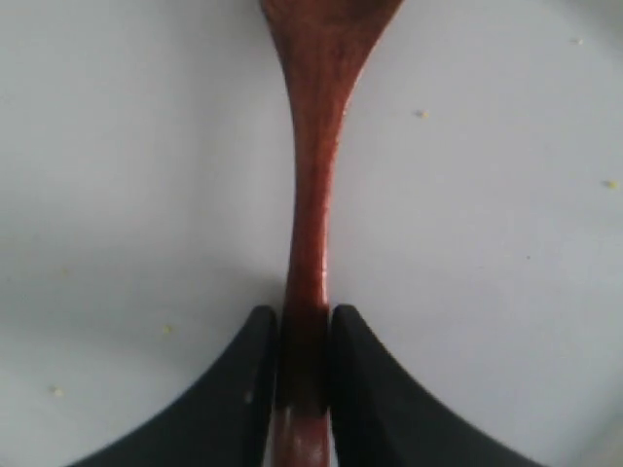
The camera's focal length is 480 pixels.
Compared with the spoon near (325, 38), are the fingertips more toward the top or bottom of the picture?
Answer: The fingertips are nearer the bottom of the picture than the spoon near (325, 38).
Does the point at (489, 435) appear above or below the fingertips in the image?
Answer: In the image, the point at (489, 435) is below the fingertips.
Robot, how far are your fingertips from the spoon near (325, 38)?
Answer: About 7 centimeters from the spoon near (325, 38).
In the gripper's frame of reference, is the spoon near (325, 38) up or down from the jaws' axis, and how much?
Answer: It's 7 centimeters up.
